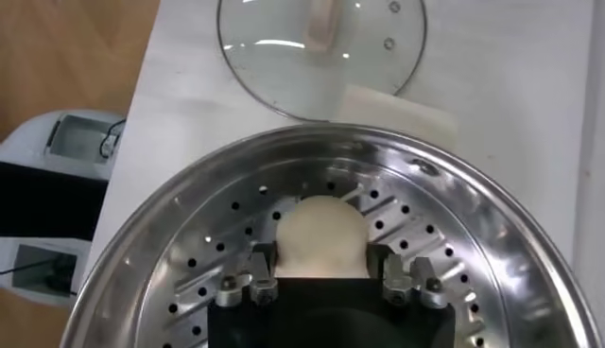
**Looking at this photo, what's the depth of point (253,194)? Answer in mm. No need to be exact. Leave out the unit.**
244

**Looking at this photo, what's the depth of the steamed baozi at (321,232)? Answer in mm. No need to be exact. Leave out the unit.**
232

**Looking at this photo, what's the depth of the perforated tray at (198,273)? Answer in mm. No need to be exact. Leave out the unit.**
236

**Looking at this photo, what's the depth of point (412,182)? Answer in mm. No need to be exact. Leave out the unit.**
232

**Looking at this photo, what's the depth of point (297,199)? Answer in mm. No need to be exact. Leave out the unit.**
245

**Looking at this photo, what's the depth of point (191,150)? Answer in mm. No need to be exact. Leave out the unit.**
394

